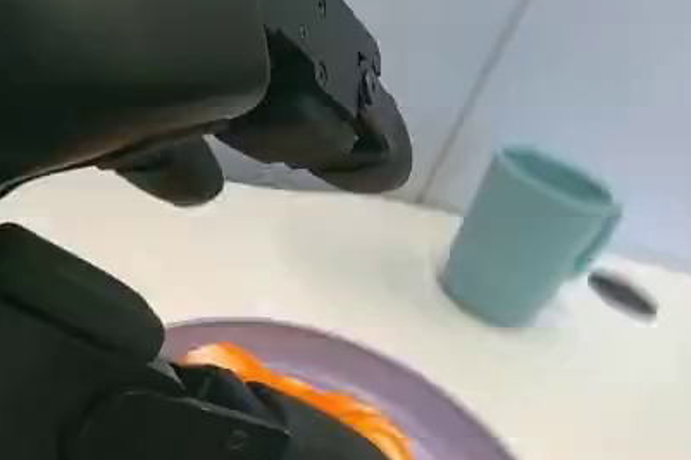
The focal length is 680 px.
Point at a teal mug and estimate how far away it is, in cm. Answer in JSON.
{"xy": [540, 221], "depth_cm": 38.2}
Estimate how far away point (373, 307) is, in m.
0.398
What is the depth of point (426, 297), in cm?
42.9
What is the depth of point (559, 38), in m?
0.456
